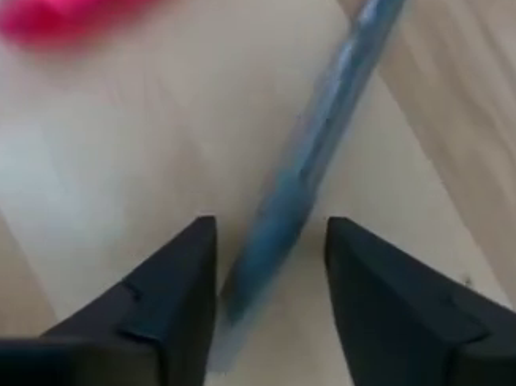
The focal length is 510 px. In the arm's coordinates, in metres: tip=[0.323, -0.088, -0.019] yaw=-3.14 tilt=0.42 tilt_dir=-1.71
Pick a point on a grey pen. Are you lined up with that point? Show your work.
Grey pen: at (344, 103)
Going straight down, the gripper lands at: (275, 244)
Error right in the picture: about 0.012 m
Error up in the picture: about 0.028 m
Picture right, in the arm's axes = (cos(yaw), sin(yaw)) = (cos(-3.14), sin(-3.14)) = (-1.000, -0.002)
Picture up, in the arm's axes = (-sin(yaw), cos(yaw)) = (0.002, -1.000)
Move = error right * picture right + error up * picture up = 0.012 * (-1.000, -0.002) + 0.028 * (0.002, -1.000) = (-0.012, -0.028) m
Target = tip + move = (0.323, -0.088) + (-0.012, -0.028) = (0.311, -0.116) m
Length of the move = sqrt((-0.012)^2 + (-0.028)^2) = 0.030 m
Lined up (within 0.02 m)? 0.030 >= 0.02, so no
